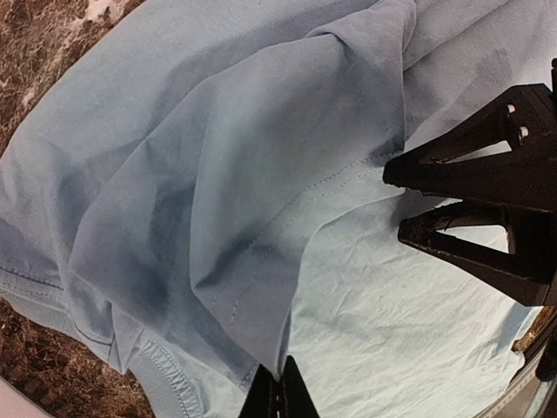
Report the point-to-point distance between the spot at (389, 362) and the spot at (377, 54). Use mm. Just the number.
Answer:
186
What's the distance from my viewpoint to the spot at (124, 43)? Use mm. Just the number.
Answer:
99
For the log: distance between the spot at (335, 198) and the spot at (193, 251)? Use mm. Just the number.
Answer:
66
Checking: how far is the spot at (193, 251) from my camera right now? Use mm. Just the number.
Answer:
101
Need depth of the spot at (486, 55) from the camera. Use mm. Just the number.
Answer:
128
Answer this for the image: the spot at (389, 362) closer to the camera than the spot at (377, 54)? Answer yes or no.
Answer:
no
